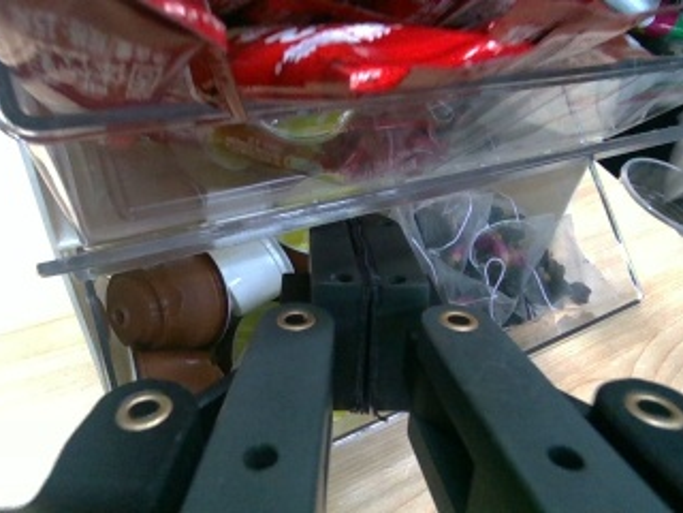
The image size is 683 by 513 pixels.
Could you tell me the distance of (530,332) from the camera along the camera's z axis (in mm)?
250

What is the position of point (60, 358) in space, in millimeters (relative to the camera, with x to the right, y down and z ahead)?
(-151, 54, 240)

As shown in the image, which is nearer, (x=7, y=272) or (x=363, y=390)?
(x=363, y=390)

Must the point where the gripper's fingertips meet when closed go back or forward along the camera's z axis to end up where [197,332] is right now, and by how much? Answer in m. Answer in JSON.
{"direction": "forward", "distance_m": 0.075}

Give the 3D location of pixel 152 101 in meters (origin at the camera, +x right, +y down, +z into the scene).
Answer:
(-0.027, -0.022, 0.065)

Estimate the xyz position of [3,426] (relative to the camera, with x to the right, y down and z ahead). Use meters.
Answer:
(-0.163, 0.082, 0.214)

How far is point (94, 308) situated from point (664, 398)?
6.35 inches

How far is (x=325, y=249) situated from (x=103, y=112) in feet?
0.175

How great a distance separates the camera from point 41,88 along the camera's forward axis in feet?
0.194

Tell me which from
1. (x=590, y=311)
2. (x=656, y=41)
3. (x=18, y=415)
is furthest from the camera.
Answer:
(x=590, y=311)

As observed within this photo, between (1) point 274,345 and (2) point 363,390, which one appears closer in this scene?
(1) point 274,345

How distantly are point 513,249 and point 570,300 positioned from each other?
1.63 inches

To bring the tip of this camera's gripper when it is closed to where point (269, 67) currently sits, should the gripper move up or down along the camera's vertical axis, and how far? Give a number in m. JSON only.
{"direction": "up", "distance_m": 0.020}

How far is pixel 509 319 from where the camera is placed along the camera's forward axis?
0.257 meters

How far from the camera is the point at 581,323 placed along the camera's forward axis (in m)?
0.235

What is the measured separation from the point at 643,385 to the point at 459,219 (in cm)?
20.3

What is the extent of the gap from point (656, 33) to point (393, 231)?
121 millimetres

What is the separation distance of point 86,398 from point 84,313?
0.101 meters

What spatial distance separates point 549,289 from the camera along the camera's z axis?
0.865 feet

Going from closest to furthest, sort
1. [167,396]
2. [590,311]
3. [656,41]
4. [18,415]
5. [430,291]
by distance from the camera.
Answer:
[167,396]
[430,291]
[656,41]
[18,415]
[590,311]

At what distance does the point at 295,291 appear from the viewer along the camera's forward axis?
0.104 m

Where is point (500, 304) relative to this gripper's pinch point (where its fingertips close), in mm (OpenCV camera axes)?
(87, 31, 148)

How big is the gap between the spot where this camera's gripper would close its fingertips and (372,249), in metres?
0.008

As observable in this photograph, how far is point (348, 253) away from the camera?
10.3cm

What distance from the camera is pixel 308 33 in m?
0.062

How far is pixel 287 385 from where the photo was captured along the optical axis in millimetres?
63
